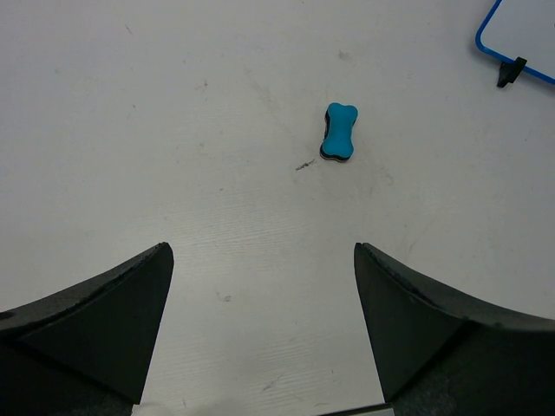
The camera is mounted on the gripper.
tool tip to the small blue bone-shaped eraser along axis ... 24 cm.
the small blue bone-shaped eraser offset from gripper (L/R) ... Right by 7 cm.
